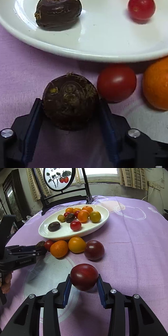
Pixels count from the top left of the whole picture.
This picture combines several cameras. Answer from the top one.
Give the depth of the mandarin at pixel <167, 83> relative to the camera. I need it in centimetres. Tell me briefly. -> The mandarin at pixel <167, 83> is at a depth of 10.6 cm.
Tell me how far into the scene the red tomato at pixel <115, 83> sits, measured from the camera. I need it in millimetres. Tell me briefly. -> From the viewpoint of this photo, the red tomato at pixel <115, 83> is 115 mm away.
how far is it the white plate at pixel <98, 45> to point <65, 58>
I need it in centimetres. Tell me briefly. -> Between the white plate at pixel <98, 45> and point <65, 58>, the distance is 3.2 cm.
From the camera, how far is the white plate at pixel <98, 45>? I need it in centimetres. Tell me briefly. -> The white plate at pixel <98, 45> has a depth from the camera of 14.7 cm.
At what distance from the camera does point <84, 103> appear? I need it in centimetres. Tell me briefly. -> From the viewpoint of this photo, point <84, 103> is 11.0 cm away.
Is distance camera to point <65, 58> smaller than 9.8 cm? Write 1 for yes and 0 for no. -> 0
